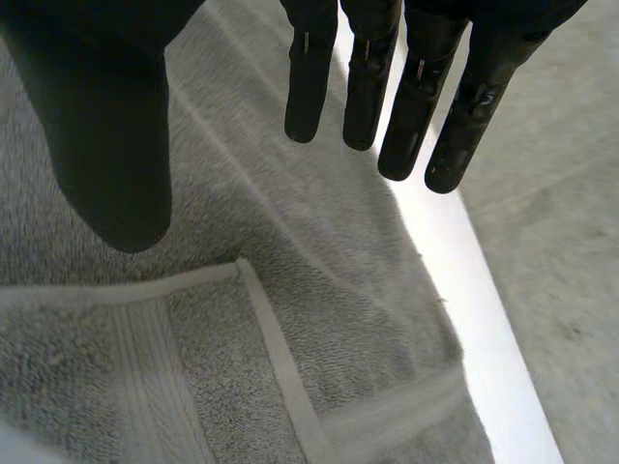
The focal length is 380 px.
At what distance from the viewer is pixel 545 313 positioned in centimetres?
54.1

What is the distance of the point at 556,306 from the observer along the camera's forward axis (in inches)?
20.95

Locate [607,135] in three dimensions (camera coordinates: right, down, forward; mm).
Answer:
(417, -129, 521)

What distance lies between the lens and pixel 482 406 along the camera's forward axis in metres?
0.454

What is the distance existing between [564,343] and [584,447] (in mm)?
127

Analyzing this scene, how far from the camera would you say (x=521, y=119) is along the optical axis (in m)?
0.606

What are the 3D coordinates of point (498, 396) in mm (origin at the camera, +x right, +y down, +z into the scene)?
(244, 213, 480)

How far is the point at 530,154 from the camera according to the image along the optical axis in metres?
0.588

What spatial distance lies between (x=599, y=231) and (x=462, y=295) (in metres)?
0.202

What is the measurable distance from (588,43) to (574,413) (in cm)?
52.3

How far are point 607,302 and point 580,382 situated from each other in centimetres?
11.2

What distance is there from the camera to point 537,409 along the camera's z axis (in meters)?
0.516

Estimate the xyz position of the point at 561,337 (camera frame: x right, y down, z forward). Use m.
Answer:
(0.354, 0.151, 0.523)

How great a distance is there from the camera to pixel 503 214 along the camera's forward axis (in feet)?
1.980

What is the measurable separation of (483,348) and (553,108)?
377 millimetres

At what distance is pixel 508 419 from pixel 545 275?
0.210 meters

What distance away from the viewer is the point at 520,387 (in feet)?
1.691

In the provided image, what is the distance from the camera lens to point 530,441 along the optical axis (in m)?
0.478
